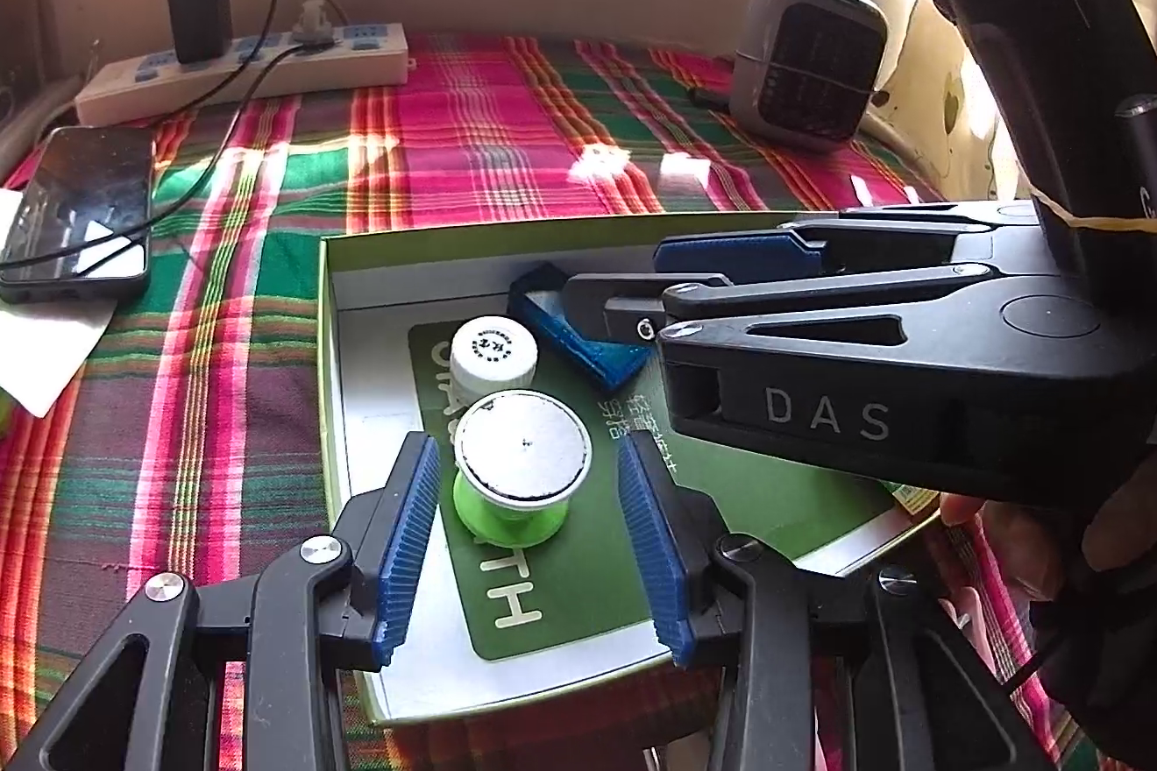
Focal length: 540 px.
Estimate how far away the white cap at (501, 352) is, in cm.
17.0
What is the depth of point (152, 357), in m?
0.17
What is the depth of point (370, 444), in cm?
15.9
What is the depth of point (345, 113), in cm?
31.1
